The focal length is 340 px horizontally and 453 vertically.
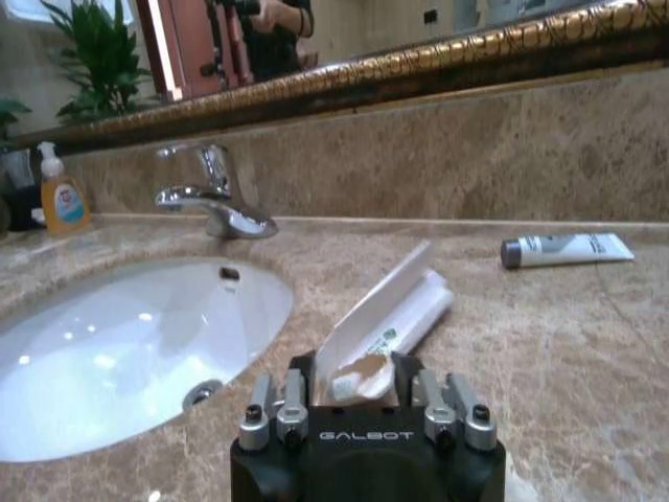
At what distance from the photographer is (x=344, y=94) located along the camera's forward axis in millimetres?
500

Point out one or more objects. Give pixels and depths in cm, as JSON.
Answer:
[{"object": "small grey-capped tube", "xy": [566, 250], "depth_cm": 32.9}]

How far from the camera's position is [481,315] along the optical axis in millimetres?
290

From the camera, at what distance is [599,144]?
37.5 cm

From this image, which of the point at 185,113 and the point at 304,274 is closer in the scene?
the point at 304,274

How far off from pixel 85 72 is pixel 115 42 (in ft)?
0.368

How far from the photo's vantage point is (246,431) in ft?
0.397

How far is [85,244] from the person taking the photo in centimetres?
69.6

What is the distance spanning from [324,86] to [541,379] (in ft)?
1.342

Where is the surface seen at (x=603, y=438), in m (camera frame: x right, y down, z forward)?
(0.143, 0.072, 0.181)

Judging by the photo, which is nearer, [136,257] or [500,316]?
[500,316]

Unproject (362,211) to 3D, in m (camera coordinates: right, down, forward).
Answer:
(0.040, -0.055, 0.537)

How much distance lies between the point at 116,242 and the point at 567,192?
29.89 inches

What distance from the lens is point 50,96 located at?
1139 mm

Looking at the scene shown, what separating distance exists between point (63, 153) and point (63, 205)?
17.4cm

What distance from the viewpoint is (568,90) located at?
1.232 ft

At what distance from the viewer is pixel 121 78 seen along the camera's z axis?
1.028m

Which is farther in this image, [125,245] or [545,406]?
[125,245]
